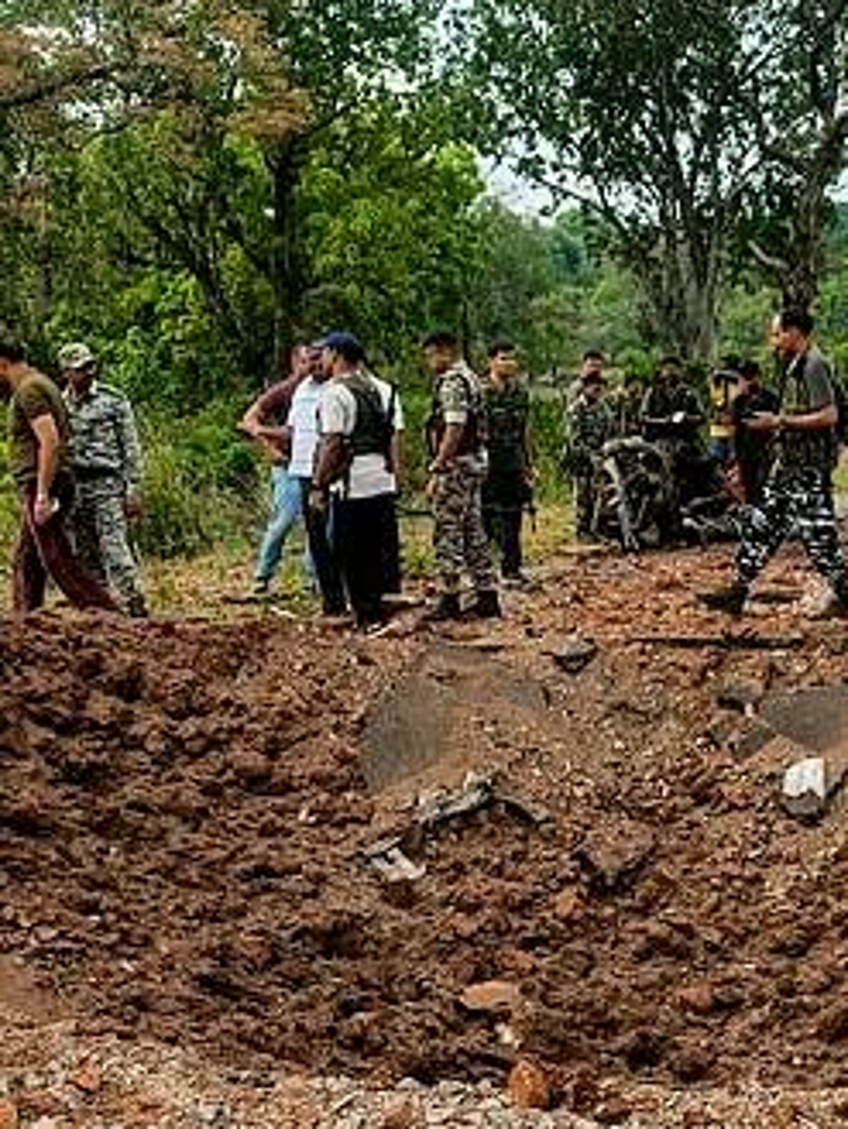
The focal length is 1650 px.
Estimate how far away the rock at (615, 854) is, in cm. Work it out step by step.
Edges: (582, 869), (652, 833)
Physical size ≈ 29.8 cm
Size in the image = √((652 − 582)² + (869 − 833)²) = 79 px
Distance from the camera = focal length × physical size / size in the image = 1650 × 29.8 / 79 = 622.4 cm
